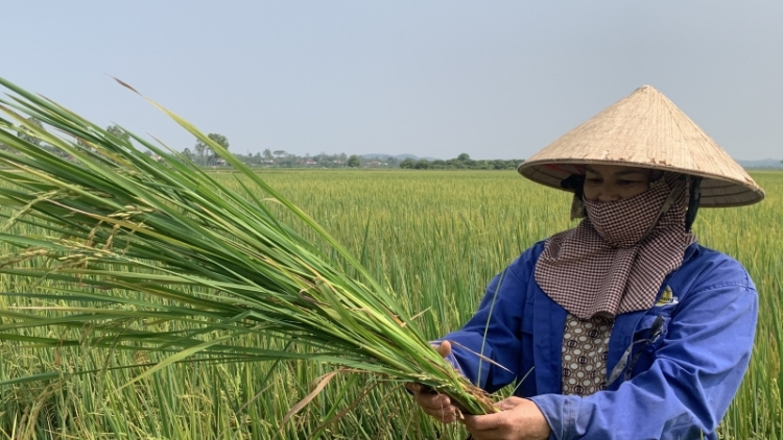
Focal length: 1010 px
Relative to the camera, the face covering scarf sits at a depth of 1.8m.
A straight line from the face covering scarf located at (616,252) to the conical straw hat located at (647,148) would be 0.2m long.
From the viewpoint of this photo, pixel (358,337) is 1.5m away.
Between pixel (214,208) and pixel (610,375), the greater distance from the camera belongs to pixel (610,375).
